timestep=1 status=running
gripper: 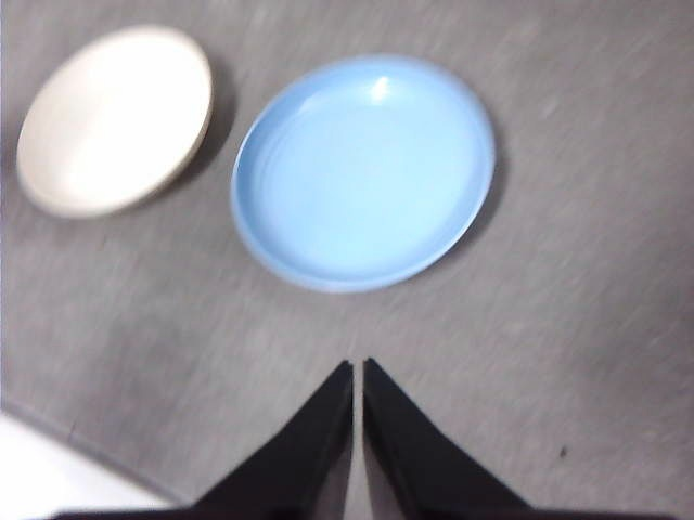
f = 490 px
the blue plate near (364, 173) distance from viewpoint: 15.3 inches
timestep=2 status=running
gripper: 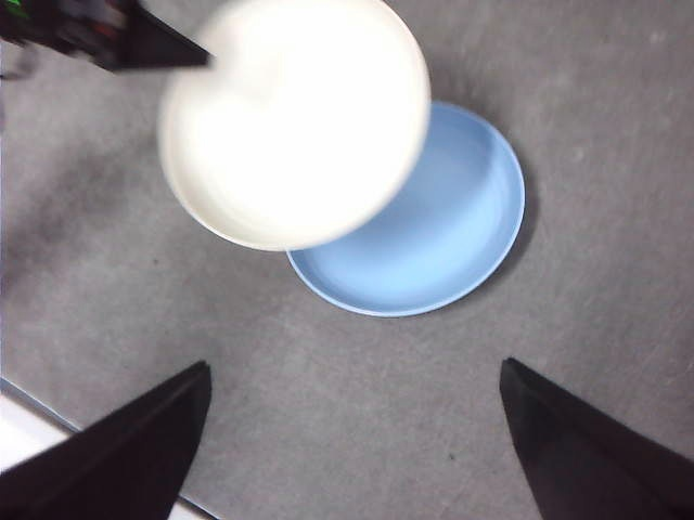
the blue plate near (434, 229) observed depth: 15.9 inches
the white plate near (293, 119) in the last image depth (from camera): 14.4 inches
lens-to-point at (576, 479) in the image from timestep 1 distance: 11.3 inches
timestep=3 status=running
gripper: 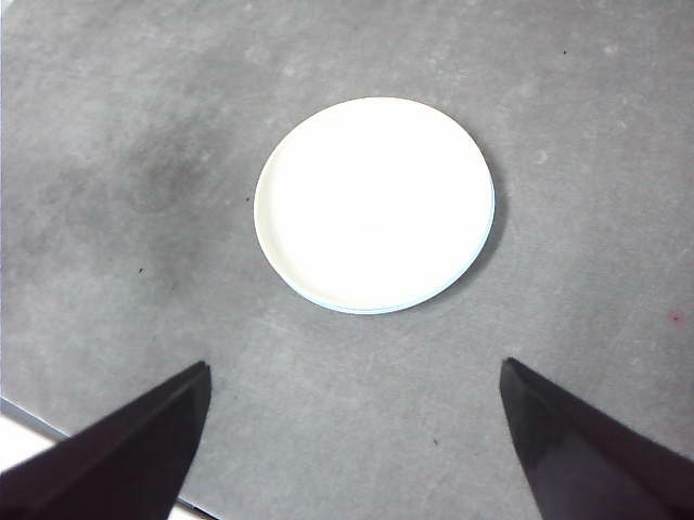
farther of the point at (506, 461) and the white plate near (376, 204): the white plate near (376, 204)
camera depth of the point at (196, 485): 14.6 inches
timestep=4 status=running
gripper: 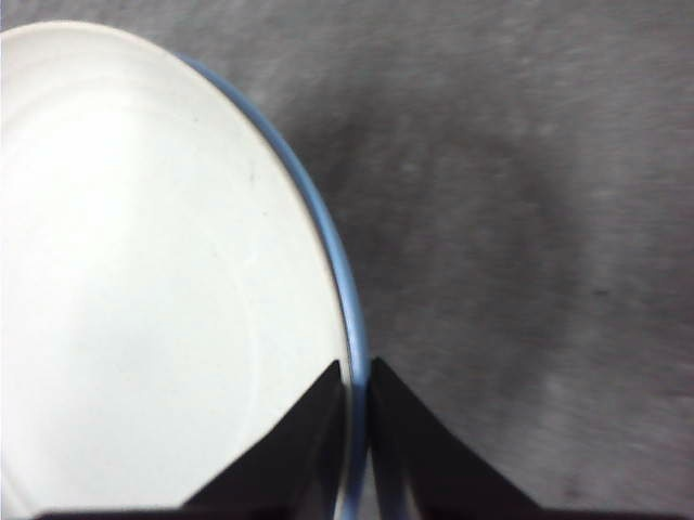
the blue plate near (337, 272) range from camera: 4.5 inches
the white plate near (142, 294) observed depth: 6.5 inches
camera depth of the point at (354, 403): 4.2 inches
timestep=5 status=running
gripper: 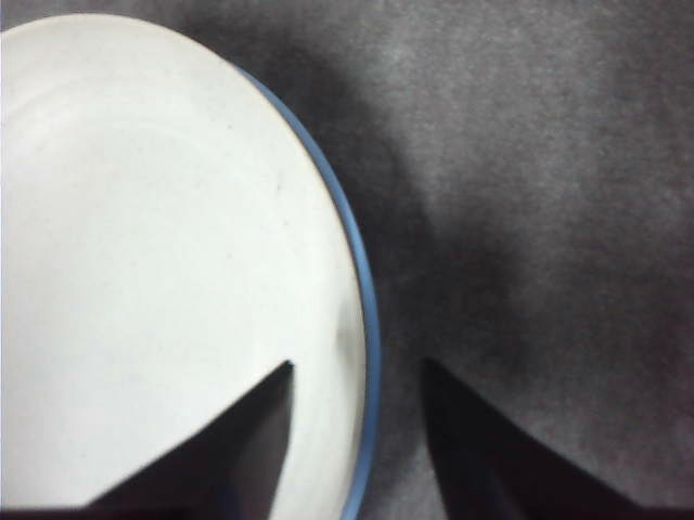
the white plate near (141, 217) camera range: 6.7 inches
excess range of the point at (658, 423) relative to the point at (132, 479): 1.7 inches
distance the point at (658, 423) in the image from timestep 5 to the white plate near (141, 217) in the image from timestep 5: 6.5 inches
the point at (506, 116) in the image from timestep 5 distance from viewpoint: 5.3 inches
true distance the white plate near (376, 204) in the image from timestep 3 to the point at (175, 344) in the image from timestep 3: 8.5 inches
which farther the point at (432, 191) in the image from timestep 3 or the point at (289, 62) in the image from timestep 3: the point at (289, 62) in the image from timestep 3
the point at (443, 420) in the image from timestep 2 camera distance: 13.5 inches
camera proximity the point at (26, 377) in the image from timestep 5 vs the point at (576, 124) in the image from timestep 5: the point at (576, 124) in the image from timestep 5
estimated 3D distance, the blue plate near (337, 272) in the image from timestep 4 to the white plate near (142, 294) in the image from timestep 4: 3.3 inches
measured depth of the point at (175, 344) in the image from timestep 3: 16.9 inches
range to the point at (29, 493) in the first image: 14.2 inches
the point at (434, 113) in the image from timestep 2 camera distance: 17.2 inches
